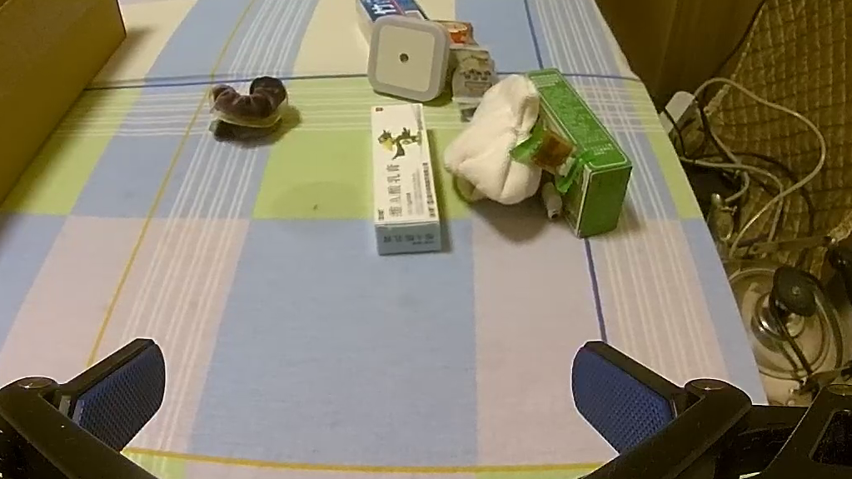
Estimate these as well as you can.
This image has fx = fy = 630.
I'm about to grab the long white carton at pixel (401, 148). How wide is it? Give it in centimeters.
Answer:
4.0 centimeters
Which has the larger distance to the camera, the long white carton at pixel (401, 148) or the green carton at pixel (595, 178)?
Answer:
The long white carton
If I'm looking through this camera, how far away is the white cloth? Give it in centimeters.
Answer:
38.2 centimeters
